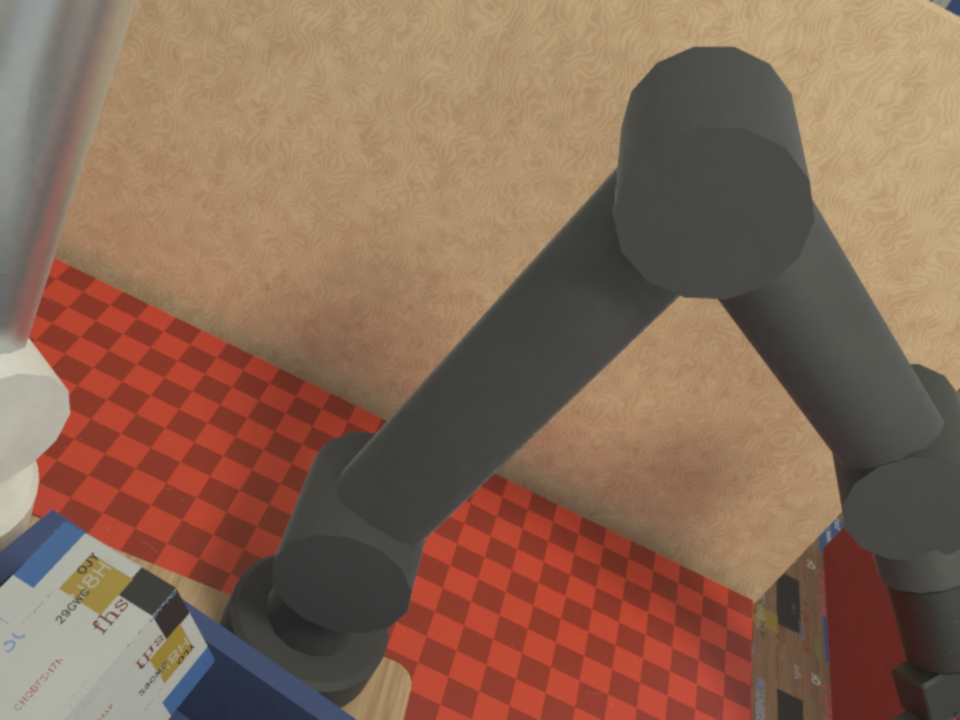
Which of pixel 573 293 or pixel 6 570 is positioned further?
pixel 6 570

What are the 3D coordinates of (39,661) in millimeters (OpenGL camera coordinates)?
(-181, -124, -450)

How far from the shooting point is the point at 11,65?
46.3 centimetres

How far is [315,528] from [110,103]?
399 mm

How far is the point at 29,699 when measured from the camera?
0.439 m

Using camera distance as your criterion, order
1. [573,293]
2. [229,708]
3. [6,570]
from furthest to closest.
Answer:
1. [229,708]
2. [6,570]
3. [573,293]

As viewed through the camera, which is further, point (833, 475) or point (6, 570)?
point (833, 475)

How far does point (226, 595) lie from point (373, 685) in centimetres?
11.2

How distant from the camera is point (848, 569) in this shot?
7.994ft

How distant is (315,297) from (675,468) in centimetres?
31.8

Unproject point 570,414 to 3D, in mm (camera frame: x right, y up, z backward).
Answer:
(72, -43, -874)

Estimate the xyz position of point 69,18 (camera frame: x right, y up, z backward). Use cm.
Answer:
(-17.0, 14.2, -45.5)

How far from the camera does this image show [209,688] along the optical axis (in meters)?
0.616

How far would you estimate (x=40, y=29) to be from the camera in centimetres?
45.4

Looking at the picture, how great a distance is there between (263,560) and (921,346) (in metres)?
0.476

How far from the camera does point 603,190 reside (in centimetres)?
48.0

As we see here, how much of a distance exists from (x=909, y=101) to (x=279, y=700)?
0.518 m

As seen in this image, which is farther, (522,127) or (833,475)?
(833,475)

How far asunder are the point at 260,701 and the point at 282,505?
204 mm

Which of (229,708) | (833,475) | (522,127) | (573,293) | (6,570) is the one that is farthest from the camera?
(833,475)

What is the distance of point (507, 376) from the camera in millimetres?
518

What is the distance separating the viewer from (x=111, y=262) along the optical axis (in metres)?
0.888

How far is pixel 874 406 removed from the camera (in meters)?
0.553
